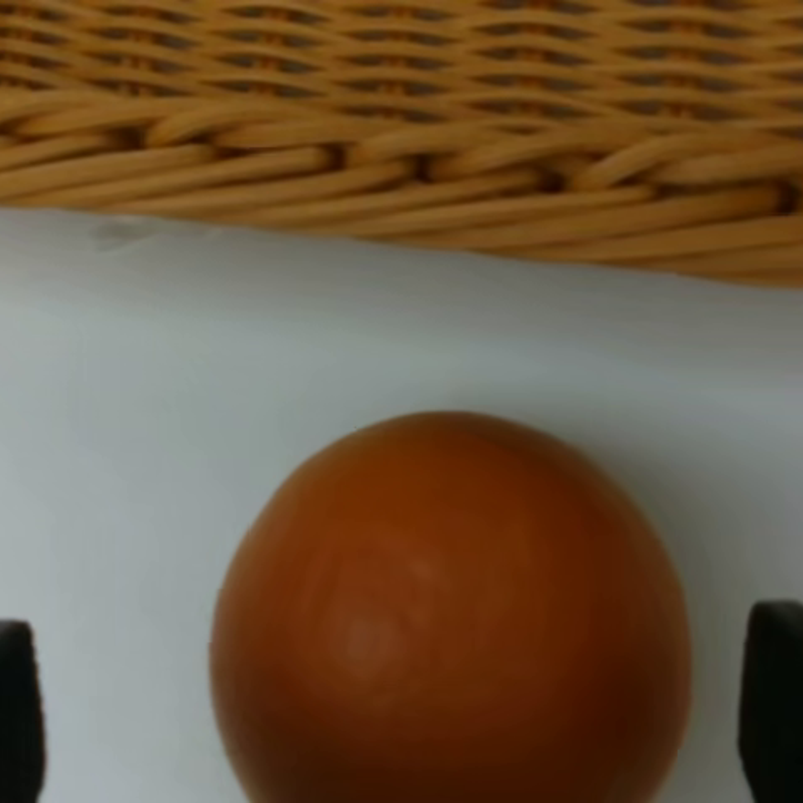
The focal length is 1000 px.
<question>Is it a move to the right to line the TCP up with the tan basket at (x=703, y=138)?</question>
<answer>yes</answer>
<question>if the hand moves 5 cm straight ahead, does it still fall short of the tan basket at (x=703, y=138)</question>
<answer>no</answer>
